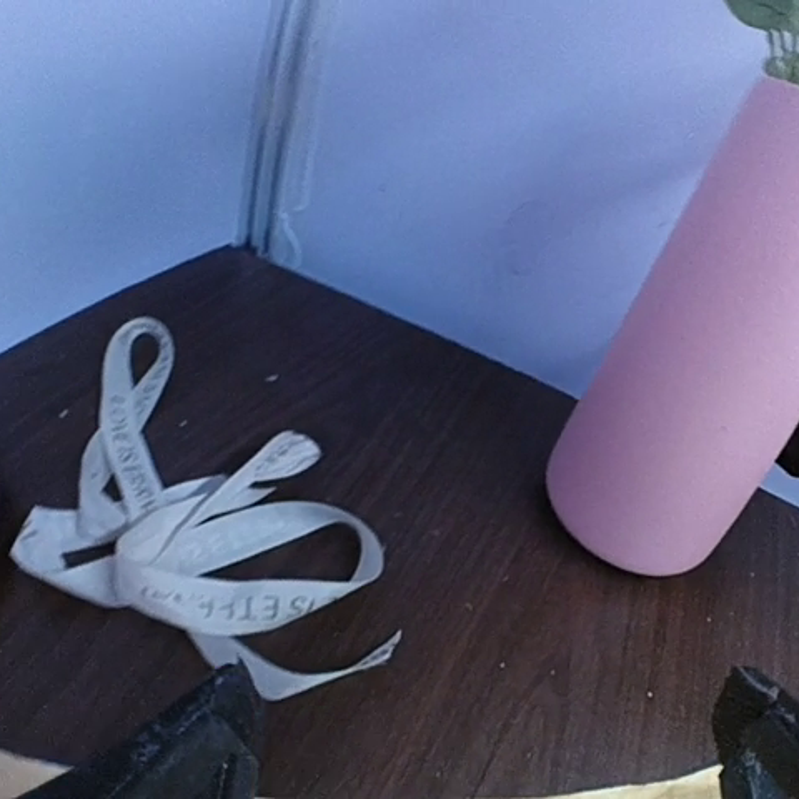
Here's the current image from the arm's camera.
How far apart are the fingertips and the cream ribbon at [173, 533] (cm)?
20.1 centimeters
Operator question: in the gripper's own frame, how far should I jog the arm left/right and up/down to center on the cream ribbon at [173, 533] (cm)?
left by 14.7 centimeters and down by 5.9 centimeters
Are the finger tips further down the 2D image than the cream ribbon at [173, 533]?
yes
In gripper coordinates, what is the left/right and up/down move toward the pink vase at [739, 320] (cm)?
right by 11.0 centimeters and up by 3.2 centimeters
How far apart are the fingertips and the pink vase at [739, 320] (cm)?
19.8 centimeters
